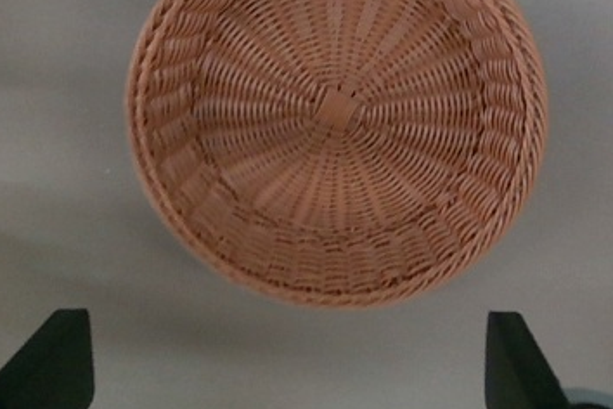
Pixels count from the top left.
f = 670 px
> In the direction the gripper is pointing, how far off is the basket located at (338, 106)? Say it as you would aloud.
thirty-five centimetres
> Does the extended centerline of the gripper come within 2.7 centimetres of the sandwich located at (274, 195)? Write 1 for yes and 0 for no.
not in the image
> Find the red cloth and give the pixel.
can't see any red cloth
